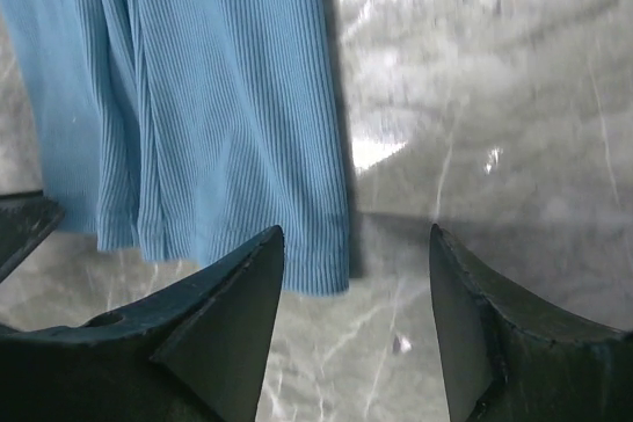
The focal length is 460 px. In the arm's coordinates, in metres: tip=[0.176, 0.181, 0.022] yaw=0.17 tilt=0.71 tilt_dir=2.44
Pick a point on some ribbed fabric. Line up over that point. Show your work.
Ribbed fabric: pixel (167, 28)
Going straight down, the gripper lands at: (376, 223)
Error right in the image ≈ -0.093 m
Error up in the image ≈ 0.065 m
Image right, in the arm's axes = (cos(yaw), sin(yaw)) = (cos(0.17), sin(0.17)) = (0.986, 0.169)
Image up, in the arm's axes = (-sin(yaw), cos(yaw)) = (-0.169, 0.986)
Move = error right · image right + error up · image up = -0.093 · (0.986, 0.169) + 0.065 · (-0.169, 0.986) = (-0.103, 0.048) m
Goal = tip + move = (0.176, 0.181) + (-0.103, 0.048) = (0.073, 0.229) m
Length of the move = √((-0.103)² + 0.048²) = 0.114 m
Lined up before moving (within 0.02 m)? 0.114 ≥ 0.02, so no
